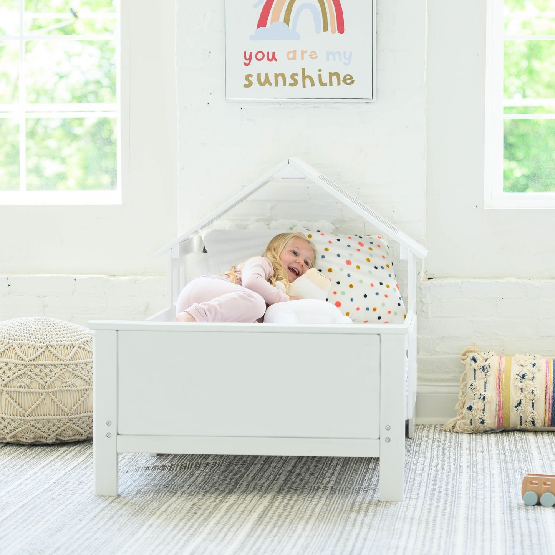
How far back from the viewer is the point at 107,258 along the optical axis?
19.4 ft

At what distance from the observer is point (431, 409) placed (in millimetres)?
5469

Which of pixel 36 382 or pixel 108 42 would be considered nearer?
pixel 36 382

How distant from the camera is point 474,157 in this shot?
5516 mm

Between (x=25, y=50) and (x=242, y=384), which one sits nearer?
(x=242, y=384)

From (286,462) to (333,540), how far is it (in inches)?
48.6

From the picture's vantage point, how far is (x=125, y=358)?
11.6 ft

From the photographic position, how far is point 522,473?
4.02 m

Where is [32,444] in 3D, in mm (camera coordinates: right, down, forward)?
(-858, 585, 4684)

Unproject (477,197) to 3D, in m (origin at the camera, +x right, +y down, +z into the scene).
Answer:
(0.83, -0.33, 5.54)

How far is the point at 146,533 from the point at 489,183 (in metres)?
2.94

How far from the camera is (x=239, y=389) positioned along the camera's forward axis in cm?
348

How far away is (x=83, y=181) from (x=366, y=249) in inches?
63.3

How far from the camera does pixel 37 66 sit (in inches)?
240

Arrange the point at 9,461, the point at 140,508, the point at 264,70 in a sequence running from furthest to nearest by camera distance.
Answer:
the point at 264,70 > the point at 9,461 > the point at 140,508

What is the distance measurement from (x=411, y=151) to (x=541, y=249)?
26.6 inches

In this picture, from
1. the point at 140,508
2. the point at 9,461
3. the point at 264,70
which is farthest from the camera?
the point at 264,70

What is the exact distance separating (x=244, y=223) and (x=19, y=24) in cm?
147

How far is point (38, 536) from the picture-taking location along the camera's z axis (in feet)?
10.2

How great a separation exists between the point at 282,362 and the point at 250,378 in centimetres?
9

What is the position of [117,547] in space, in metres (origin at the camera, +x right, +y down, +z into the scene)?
(-0.35, 0.60, 2.97)

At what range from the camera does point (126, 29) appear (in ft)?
18.8

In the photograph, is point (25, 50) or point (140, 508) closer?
point (140, 508)
